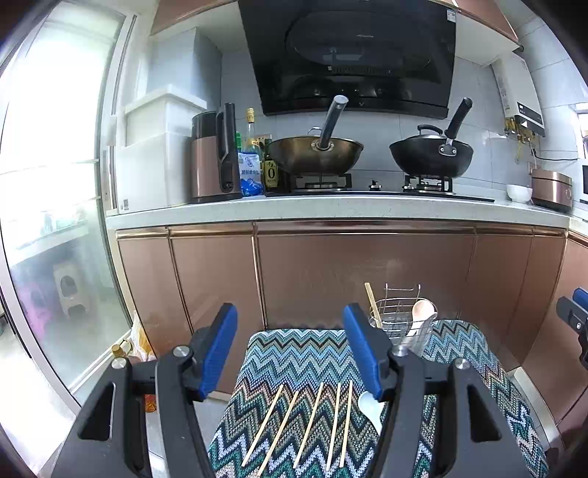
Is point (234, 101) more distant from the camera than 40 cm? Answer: yep
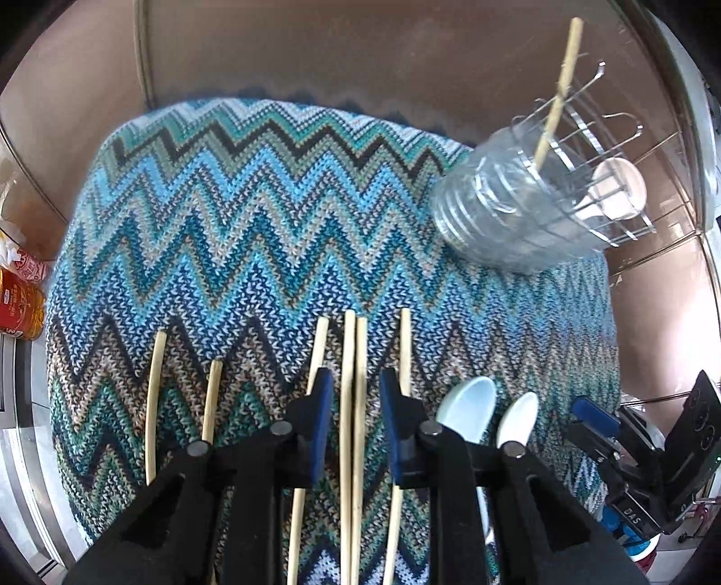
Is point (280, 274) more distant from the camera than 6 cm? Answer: yep
